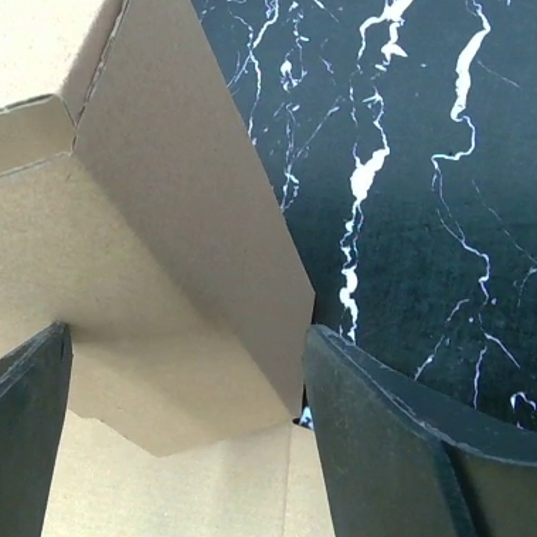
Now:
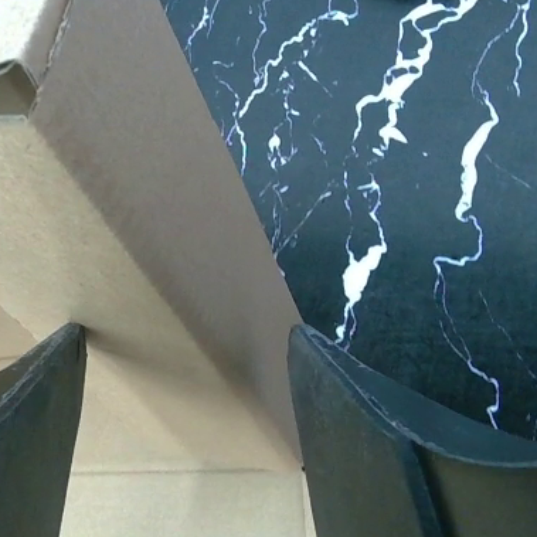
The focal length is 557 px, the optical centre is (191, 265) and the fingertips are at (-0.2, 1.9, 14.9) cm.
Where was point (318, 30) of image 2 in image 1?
out of view
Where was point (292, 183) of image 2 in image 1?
[303, 102]
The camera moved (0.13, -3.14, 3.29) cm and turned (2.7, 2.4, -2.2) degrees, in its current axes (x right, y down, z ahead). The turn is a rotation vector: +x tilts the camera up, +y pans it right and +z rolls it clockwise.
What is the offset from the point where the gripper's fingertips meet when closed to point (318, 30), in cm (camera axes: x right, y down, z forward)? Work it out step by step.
In image 1: out of view, so can't triangulate
Depth by eye ≈ 29.8 cm
Right of the camera = (x − centre x) × depth / focal length = (318 − 191) × 29.8 / 557 = 6.8 cm
Down from the camera = (y − centre y) × depth / focal length = (30 − 265) × 29.8 / 557 = -12.6 cm
Offset = (right, down, depth) − fingertips = (6.8, -12.6, 29.8) − (-0.2, 1.9, 14.9) = (7.0, -14.5, 14.9) cm
Between the fingers? no
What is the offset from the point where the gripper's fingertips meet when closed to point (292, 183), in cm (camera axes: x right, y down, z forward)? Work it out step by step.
In image 1: (303, 102)
Lens distortion: small
With the camera's turn undone = (303, 102) rotated by (-2.7, -2.4, 2.2) degrees = (283, 135)
Disparity in y = 135 − 183 = -48 px
Pixels from centre = 135 − 265 = -130 px
Depth = (focal length × move down − pixels from centre × move ahead) / disparity = (557 × (-3.14) − (-130) × 3.29) / (-48) = (-1748.98 − (-427.7)) / (-48) = -1321.28 / (-48) = 27.5 cm
Right of the camera = (x − centre x) × depth / focal length = (292 − 191) × 27.5 / 557 = 5.0 cm
Down from the camera = (y − centre y) × depth / focal length = (183 − 265) × 27.5 / 557 = -4.0 cm
Offset = (right, down, depth) − fingertips = (5.0, -4.0, 27.5) − (-0.2, 1.9, 14.9) = (5.2, -5.9, 12.6) cm
Between the fingers? no
